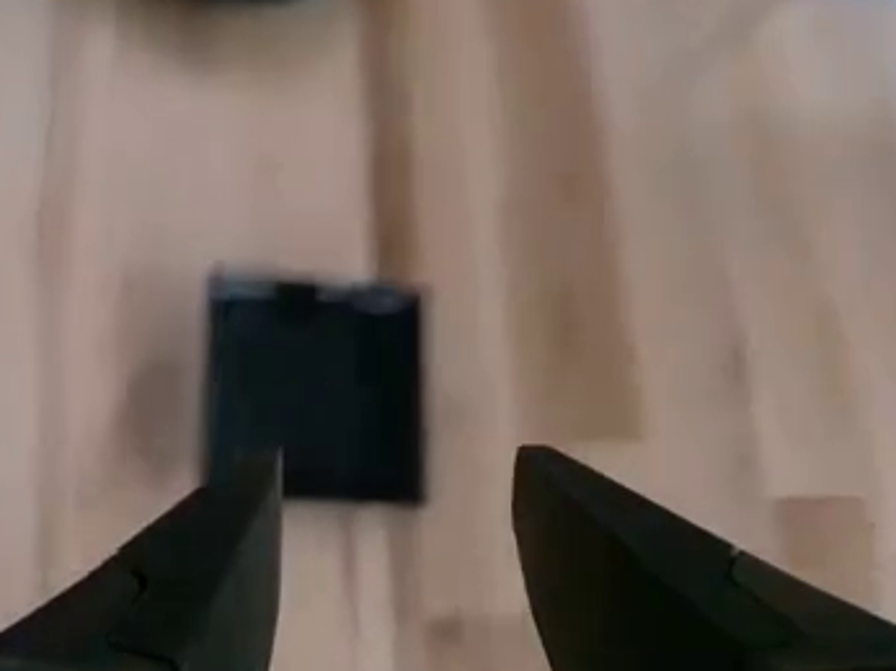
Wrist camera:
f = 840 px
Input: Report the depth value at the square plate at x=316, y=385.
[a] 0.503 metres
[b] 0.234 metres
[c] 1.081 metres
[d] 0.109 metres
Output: [b] 0.234 metres
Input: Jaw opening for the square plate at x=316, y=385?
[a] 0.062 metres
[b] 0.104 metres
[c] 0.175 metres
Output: [a] 0.062 metres
